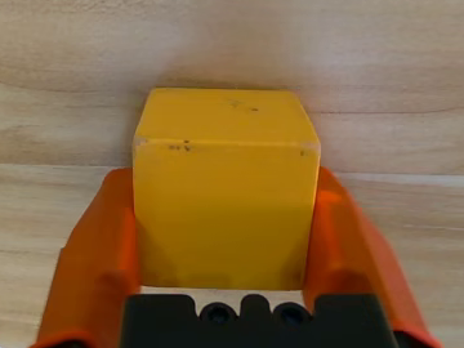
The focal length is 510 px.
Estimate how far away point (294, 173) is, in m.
0.111
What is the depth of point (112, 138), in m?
0.151
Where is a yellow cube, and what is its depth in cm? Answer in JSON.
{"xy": [227, 159], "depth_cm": 11.0}
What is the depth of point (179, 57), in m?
0.141
